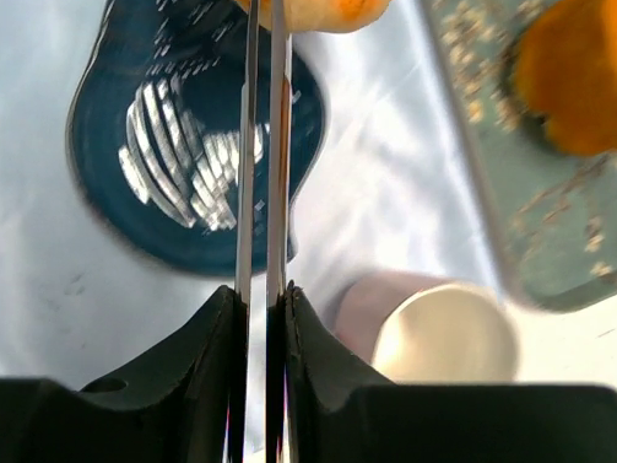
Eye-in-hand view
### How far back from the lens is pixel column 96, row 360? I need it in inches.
12.1 inches

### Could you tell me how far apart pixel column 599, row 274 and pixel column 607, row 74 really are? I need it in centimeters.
17.1 centimeters

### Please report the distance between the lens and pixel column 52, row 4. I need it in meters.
0.297 meters

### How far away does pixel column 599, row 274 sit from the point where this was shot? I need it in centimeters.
39.1 centimeters

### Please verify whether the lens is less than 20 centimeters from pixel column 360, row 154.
No

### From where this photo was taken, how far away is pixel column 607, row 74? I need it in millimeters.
290 millimeters

